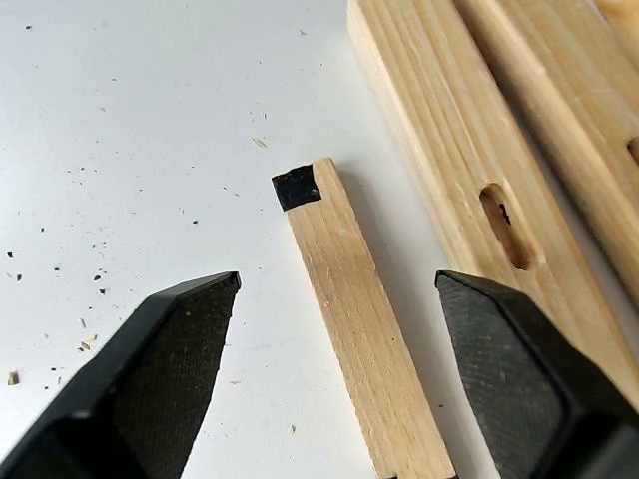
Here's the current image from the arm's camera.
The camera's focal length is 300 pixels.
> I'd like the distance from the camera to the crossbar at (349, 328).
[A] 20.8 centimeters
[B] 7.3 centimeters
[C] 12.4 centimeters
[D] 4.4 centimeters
[C] 12.4 centimeters
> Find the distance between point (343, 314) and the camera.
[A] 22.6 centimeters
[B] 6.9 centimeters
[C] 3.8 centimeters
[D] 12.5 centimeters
[D] 12.5 centimeters
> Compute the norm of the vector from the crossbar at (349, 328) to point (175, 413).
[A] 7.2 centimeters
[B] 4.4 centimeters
[A] 7.2 centimeters
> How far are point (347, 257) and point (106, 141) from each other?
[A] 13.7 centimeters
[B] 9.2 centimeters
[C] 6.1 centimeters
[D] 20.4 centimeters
[A] 13.7 centimeters
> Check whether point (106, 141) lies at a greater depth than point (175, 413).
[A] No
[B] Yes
[B] Yes
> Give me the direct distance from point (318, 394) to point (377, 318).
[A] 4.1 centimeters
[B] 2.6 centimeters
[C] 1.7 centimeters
[A] 4.1 centimeters
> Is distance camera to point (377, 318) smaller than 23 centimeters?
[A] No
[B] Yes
[B] Yes
